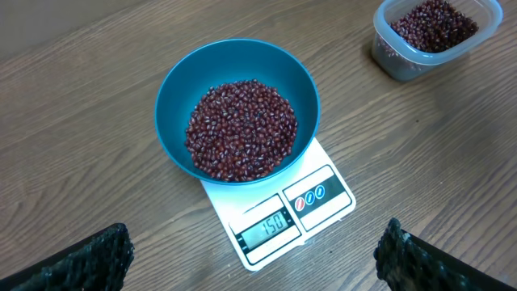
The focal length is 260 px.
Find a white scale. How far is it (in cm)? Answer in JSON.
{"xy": [275, 211], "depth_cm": 30.8}
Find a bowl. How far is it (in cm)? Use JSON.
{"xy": [229, 61], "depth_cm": 31.6}
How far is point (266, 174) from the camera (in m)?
0.29
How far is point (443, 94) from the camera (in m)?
0.38
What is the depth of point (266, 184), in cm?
31.7
